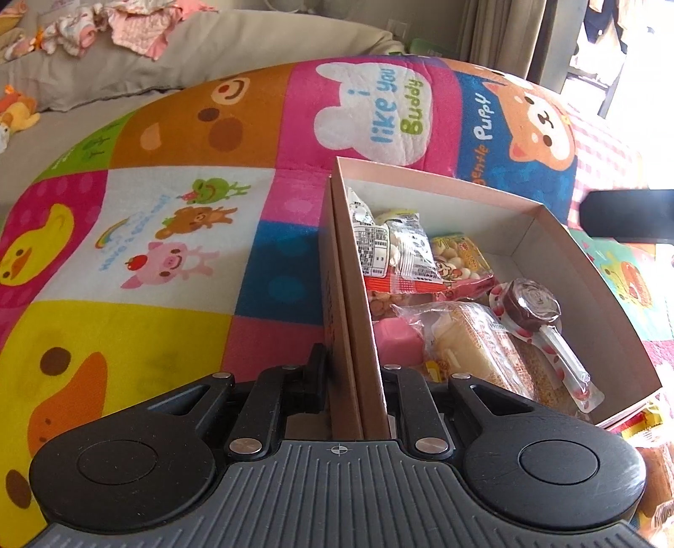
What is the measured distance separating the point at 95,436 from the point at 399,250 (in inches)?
6.87

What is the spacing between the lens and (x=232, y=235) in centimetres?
23.0

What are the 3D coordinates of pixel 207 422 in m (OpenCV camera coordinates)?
(-0.031, 0.035, 0.065)

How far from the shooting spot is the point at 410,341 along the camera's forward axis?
15.8 cm

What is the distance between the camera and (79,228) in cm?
25.2

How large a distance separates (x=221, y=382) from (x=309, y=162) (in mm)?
274

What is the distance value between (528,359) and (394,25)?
1182 millimetres

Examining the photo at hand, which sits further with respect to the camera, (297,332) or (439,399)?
(297,332)

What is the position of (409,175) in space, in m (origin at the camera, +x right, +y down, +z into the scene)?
(0.051, -0.073, 0.214)

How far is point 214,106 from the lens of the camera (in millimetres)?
282

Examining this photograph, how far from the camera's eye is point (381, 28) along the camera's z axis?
2.808 ft

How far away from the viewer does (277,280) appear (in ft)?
0.658

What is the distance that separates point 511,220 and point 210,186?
29.1cm

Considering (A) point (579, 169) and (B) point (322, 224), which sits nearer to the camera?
(B) point (322, 224)

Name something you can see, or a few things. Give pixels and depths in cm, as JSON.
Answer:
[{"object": "cartoon mat", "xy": [168, 235], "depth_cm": 22.7}, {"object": "pink box", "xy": [565, 237], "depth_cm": 21.1}, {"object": "lollipop", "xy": [533, 304], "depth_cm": 17.6}]

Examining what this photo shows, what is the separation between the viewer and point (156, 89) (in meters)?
0.742

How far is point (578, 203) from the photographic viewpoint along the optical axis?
0.354 metres

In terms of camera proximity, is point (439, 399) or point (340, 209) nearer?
point (439, 399)
